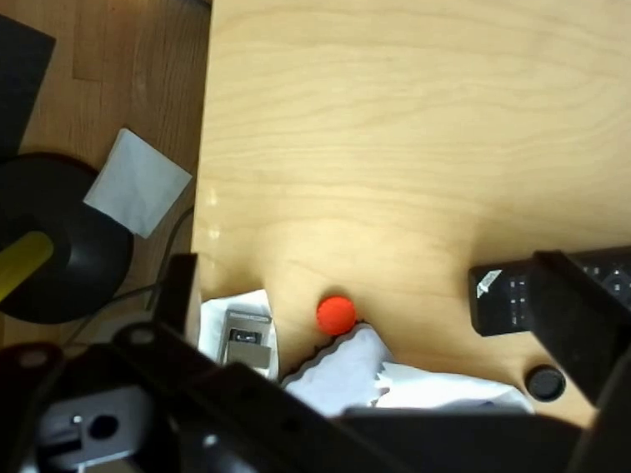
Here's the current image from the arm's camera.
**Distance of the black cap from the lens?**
Around 50.3cm.

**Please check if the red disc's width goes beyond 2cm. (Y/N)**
Y.

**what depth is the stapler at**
Around 48.0cm.

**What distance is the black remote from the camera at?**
Around 46.7cm.

